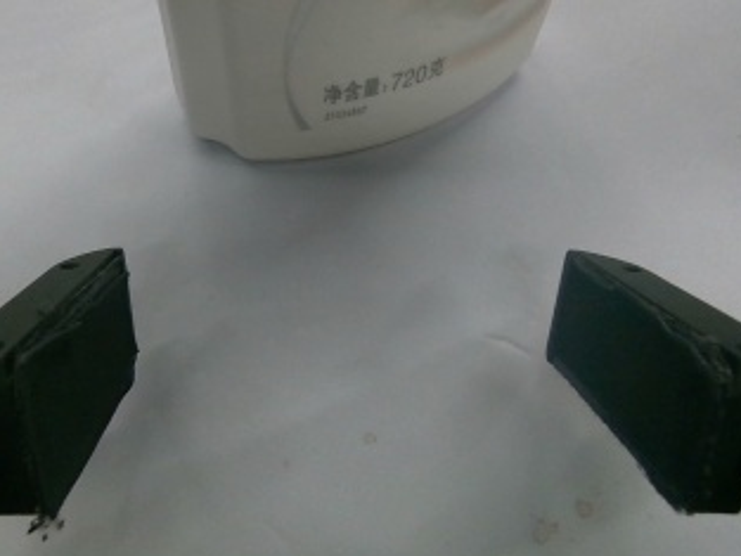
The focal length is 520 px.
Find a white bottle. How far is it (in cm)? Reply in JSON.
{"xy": [316, 76], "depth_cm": 11.0}
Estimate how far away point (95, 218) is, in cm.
13.2
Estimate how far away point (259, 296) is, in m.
0.121
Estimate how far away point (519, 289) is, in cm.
12.0
